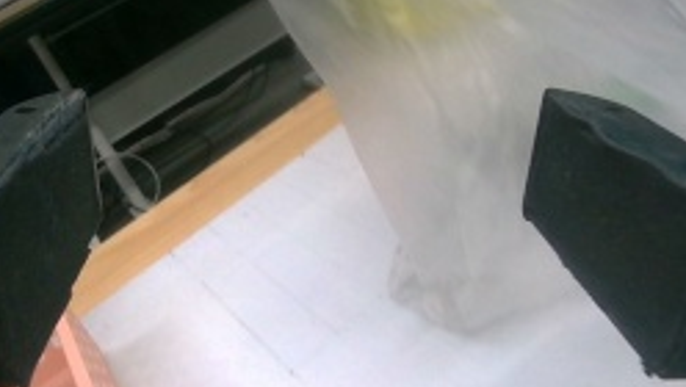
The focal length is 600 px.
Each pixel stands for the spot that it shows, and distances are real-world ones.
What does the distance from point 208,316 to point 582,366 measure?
7.67 inches

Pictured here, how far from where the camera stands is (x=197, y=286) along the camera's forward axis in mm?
368

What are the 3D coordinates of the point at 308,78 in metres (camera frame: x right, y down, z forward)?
(-0.125, -0.401, 2.083)

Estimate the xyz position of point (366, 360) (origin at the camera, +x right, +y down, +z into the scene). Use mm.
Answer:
(10, 79, 289)

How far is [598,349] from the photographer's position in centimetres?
25.9

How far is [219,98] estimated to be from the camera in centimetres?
218.8

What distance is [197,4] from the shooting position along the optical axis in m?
1.67

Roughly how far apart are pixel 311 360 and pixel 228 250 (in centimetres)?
11.6

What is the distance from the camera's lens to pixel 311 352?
0.991ft

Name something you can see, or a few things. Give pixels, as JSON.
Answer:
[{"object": "bag", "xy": [526, 42]}]

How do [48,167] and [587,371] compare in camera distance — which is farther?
[587,371]

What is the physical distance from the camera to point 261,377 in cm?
29.9

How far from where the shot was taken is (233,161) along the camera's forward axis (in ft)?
1.66

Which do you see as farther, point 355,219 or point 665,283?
point 355,219

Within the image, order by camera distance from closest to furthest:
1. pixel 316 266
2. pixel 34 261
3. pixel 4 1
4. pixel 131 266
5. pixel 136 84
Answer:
1. pixel 34 261
2. pixel 316 266
3. pixel 131 266
4. pixel 4 1
5. pixel 136 84

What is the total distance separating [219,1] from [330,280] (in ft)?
5.05

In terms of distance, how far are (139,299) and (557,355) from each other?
24.5 centimetres

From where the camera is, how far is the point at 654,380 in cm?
24.3
